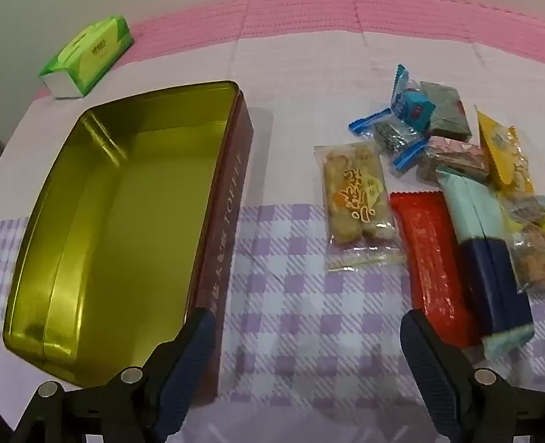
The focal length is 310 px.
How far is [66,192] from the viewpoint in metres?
0.250

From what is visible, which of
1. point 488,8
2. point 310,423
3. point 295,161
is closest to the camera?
point 310,423

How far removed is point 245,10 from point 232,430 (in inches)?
19.79

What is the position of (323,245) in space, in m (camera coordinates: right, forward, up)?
(0.034, 0.207, -0.016)

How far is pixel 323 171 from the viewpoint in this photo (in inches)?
8.65

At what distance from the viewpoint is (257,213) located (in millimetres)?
228

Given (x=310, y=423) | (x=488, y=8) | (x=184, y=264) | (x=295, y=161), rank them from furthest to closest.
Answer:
(x=488, y=8)
(x=295, y=161)
(x=184, y=264)
(x=310, y=423)

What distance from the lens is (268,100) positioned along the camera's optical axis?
28.5 centimetres

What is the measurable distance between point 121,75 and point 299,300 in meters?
0.392

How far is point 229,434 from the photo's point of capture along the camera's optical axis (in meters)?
0.161

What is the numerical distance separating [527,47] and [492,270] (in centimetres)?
39.3

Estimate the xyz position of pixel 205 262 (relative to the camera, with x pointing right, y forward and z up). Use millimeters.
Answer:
(-37, 169, -22)

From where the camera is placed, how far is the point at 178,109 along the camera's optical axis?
26.4 centimetres

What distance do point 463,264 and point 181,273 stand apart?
18.9cm

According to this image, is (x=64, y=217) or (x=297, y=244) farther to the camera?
(x=64, y=217)

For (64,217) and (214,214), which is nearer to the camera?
(214,214)

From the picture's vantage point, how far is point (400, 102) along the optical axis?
8.82 inches

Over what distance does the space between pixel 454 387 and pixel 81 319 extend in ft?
0.843

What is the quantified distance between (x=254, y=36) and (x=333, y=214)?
0.926 ft

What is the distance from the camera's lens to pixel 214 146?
0.875 feet

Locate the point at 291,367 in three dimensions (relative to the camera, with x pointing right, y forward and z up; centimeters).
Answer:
(1.0, 17.5, -8.8)

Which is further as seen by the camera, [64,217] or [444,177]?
[64,217]

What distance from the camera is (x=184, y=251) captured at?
0.225 meters
